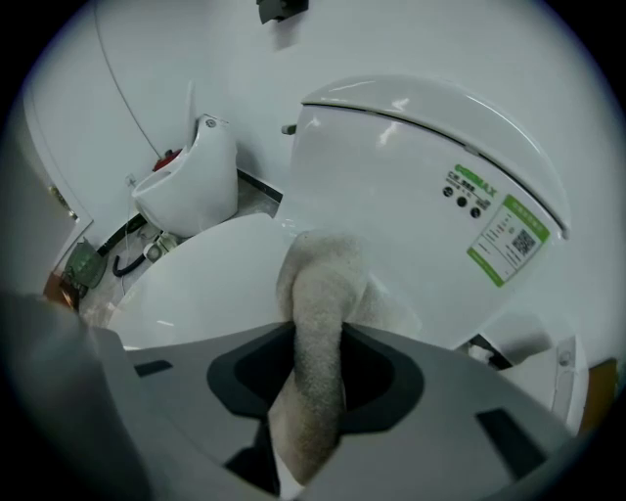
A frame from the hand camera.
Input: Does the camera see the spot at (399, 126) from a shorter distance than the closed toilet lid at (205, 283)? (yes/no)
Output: yes
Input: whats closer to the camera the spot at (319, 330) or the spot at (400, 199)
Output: the spot at (319, 330)
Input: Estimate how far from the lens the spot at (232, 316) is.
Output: about 0.15 m
